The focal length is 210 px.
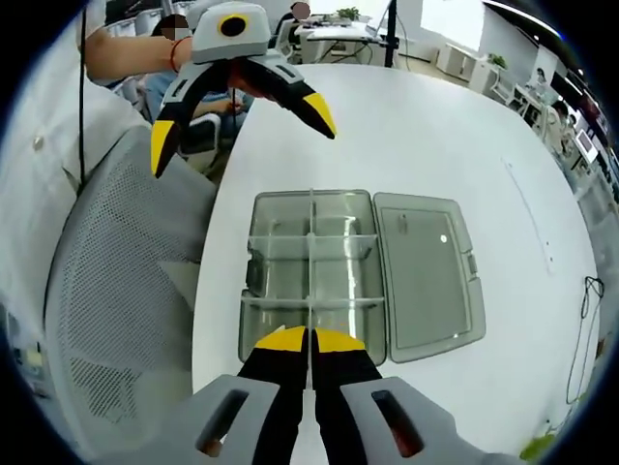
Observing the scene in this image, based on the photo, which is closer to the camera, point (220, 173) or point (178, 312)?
point (178, 312)

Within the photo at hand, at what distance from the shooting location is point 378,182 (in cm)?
25.8

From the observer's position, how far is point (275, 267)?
0.214 meters

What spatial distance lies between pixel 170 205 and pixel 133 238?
0.215 ft

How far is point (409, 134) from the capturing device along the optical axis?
1.008 feet

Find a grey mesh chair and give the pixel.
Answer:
(116,291)

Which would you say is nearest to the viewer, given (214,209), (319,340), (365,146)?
(319,340)

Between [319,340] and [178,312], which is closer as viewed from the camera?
[319,340]

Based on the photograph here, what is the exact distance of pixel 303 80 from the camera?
15.9 centimetres

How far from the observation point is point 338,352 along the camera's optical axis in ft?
0.267

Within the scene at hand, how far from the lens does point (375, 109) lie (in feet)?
1.134

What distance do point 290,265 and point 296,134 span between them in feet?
0.749

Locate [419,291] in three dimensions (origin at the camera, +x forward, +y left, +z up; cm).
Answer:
(17.1, -10.4, -5.1)

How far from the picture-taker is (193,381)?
0.159 meters

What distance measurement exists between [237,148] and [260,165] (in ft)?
0.233

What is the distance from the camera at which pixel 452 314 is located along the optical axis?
15.8 cm

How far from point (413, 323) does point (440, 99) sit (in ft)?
1.934

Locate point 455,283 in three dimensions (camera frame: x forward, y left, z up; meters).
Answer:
(0.171, -0.151, -0.048)
